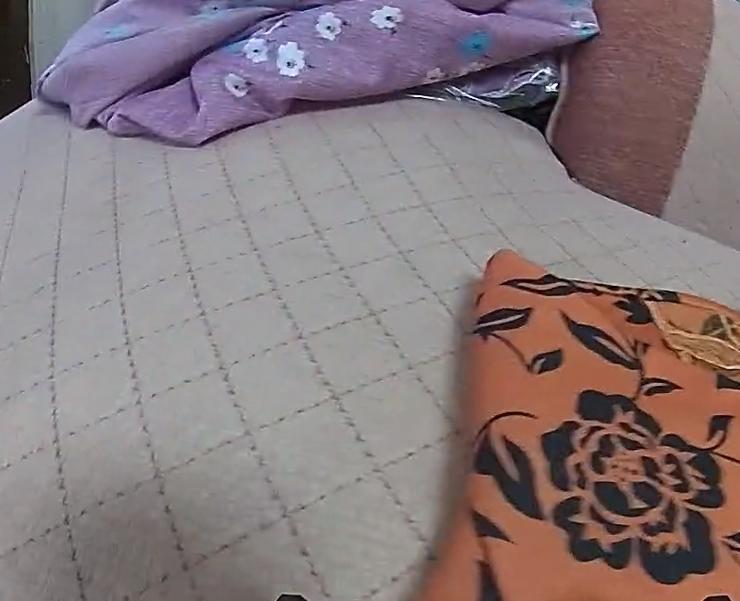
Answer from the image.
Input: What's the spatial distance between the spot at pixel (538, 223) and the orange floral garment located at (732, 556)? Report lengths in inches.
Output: 8.2 inches
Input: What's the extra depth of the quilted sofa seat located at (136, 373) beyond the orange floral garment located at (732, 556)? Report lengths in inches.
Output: 2.1 inches
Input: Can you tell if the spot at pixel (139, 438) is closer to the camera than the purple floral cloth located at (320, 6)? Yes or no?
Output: Yes
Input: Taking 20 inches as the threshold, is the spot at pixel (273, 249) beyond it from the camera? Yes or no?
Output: No
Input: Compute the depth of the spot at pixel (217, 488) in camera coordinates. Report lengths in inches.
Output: 6.2 inches
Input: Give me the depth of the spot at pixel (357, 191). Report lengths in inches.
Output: 12.1 inches
